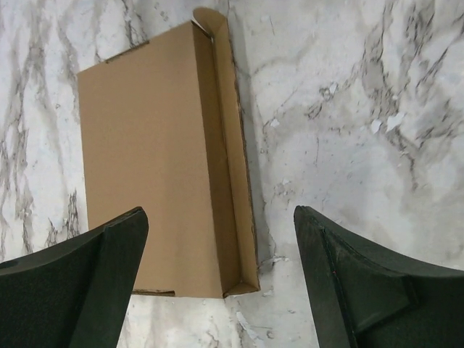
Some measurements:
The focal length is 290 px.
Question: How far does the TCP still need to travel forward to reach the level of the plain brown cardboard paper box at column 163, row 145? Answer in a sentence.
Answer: The approach-axis offset between the TCP and the plain brown cardboard paper box is 8cm.

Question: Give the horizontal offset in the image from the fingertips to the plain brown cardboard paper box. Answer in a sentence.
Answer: The TCP must translate sideways to align with the plain brown cardboard paper box, by 5cm to the left.

